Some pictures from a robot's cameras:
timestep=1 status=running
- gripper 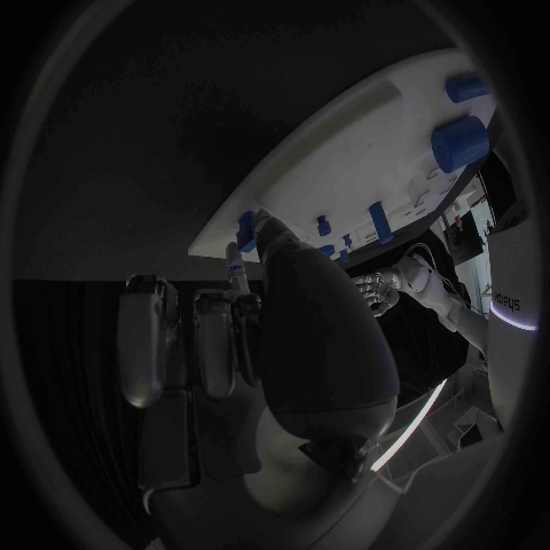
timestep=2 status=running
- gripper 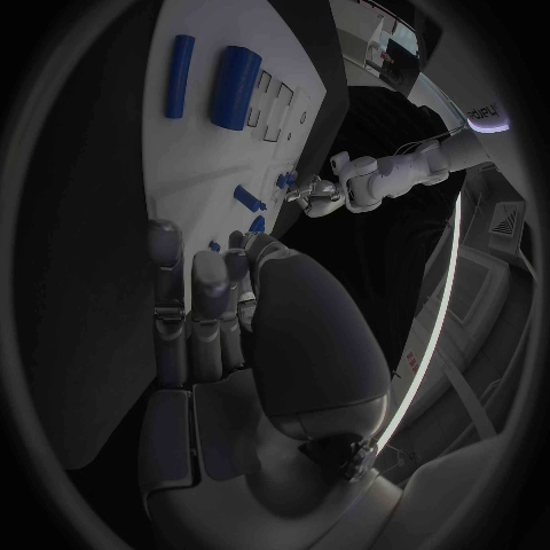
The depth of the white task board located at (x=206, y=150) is 13.0 cm.
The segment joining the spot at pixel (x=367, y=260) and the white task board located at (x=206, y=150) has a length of 102.4 cm.
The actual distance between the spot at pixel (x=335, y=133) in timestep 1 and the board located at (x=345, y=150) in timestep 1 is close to 1.4 cm.
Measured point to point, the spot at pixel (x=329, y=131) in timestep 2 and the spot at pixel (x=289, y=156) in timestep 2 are 32.6 cm apart.
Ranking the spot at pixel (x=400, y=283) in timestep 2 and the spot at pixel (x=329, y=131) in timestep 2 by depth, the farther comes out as the spot at pixel (x=400, y=283) in timestep 2.
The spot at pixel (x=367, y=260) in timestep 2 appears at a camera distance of 88.7 cm.
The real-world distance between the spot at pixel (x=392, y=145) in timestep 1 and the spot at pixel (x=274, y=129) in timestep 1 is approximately 8.8 cm.
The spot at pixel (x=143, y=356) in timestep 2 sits 20.9 cm from the camera.
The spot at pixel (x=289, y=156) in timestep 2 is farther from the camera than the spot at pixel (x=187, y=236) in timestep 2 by 12.5 cm.
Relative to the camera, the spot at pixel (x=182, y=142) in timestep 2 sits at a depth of 10.3 cm.
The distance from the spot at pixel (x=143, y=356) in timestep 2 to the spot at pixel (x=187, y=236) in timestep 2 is 21.1 cm.
